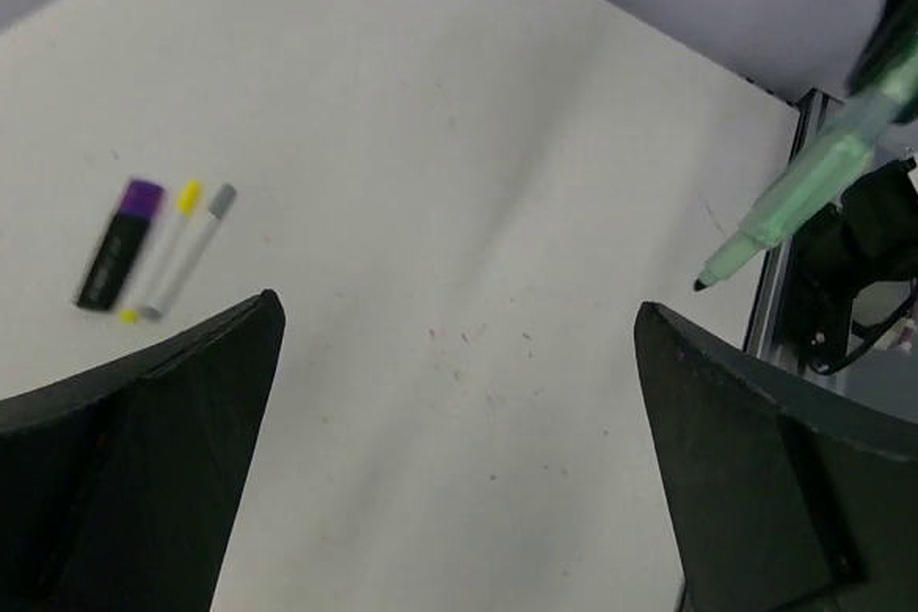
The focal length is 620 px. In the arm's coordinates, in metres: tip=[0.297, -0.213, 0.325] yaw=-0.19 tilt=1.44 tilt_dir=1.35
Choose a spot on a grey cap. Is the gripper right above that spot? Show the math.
Grey cap: at (225, 196)
Spot straight below the gripper: (359, 506)
Error right in the picture: about -0.135 m
Error up in the picture: about 0.226 m
Picture right, in the arm's axes = (cos(yaw), sin(yaw)) = (cos(-0.19), sin(-0.19)) = (0.982, -0.189)
Picture up, in the arm's axes = (-sin(yaw), cos(yaw)) = (0.189, 0.982)
Move = error right * picture right + error up * picture up = -0.135 * (0.982, -0.189) + 0.226 * (0.189, 0.982) = (-0.090, 0.247) m
Target = tip + move = (0.297, -0.213) + (-0.090, 0.247) = (0.207, 0.034) m
Distance to move = sqrt((-0.090)^2 + 0.247^2) = 0.263 m
Lined up (within 0.02 m)? 0.263 >= 0.02, so no
